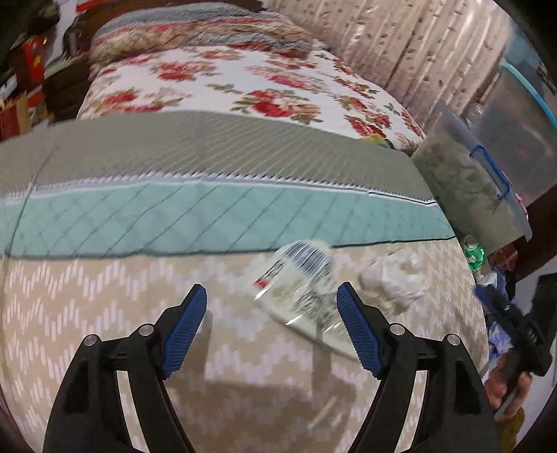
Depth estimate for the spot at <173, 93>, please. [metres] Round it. It's 0.42 m away.
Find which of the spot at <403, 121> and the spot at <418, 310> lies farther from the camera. The more distant is the spot at <403, 121>.
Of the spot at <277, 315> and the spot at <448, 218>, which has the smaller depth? The spot at <277, 315>, I think.
